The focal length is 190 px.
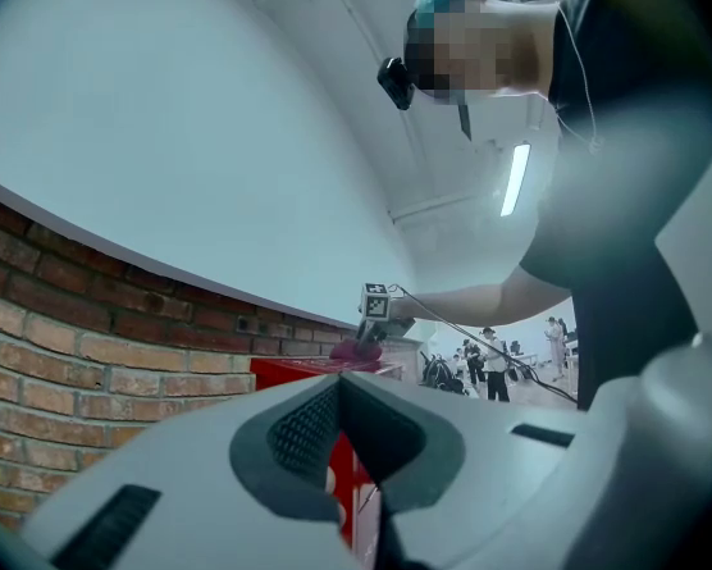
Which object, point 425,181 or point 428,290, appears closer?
point 425,181

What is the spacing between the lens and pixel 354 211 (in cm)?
114.0

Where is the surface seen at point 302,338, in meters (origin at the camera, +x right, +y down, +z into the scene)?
(-0.209, 0.216, 0.738)

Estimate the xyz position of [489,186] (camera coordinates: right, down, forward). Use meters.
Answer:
(1.586, -1.131, 1.882)

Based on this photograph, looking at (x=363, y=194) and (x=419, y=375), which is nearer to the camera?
(x=363, y=194)

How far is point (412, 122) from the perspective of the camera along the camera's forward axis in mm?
1387

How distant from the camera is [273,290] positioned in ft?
1.56

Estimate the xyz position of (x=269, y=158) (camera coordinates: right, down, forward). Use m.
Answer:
(-0.274, -0.410, 0.515)

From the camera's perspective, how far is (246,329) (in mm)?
516

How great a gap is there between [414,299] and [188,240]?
1.731 feet

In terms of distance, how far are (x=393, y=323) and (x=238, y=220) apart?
46.5 cm

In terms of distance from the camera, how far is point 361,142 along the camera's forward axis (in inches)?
61.97

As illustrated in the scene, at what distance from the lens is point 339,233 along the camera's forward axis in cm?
91.1

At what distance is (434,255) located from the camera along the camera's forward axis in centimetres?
344.5

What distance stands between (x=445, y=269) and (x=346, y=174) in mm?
2803

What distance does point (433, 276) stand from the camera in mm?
3397

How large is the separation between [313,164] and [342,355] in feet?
2.62

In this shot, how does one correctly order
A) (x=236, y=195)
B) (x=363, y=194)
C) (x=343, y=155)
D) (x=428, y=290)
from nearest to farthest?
(x=236, y=195), (x=343, y=155), (x=363, y=194), (x=428, y=290)

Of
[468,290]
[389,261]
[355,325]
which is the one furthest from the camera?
[389,261]

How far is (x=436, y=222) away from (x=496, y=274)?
147.1 cm

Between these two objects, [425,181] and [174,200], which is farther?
[425,181]

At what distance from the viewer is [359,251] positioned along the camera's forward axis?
1.10 m

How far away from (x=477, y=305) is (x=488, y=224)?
3.11 metres
